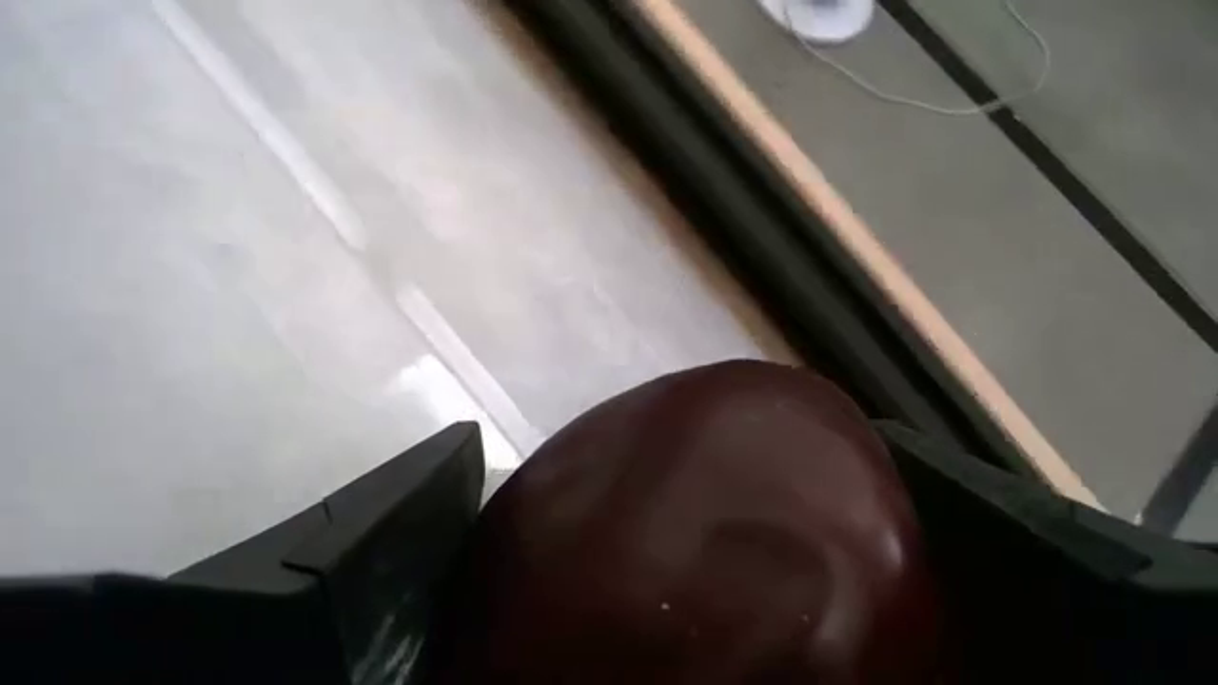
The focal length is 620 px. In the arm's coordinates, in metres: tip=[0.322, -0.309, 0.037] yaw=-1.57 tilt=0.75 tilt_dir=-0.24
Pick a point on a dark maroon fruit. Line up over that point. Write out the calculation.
Dark maroon fruit: at (705, 505)
Going straight down, the gripper lands at: (671, 449)
Gap right in the picture ≈ -0.007 m (measured parallel to the ground, though from here the point appears right of the landing spot)
Gap up in the picture ≈ -0.013 m
Picture right, in the arm's axes = (cos(yaw), sin(yaw)) = (cos(-1.57), sin(-1.57)) = (0.001, -1.000)
Picture up, in the arm's axes = (-sin(yaw), cos(yaw)) = (1.000, 0.001)
Move = gap right × picture right + gap up × picture up = -0.007 × (0.001, -1.000) + (-0.013) × (1.000, 0.001) = (-0.013, 0.007) m
Target = tip + move = (0.322, -0.309) + (-0.013, 0.007) = (0.309, -0.302) m
Distance to move = √((-0.013)² + 0.007²) = 0.015 m
Lined up already (within 0.02 m)? 0.015 < 0.02, so yes
